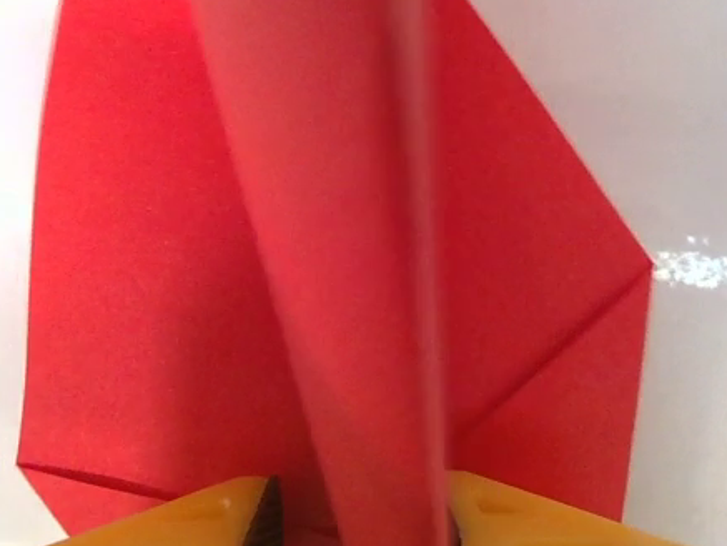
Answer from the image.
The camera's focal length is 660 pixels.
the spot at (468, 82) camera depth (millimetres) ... 86
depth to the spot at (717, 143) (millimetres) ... 90
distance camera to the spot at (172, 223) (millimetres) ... 88
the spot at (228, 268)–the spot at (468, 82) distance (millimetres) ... 40
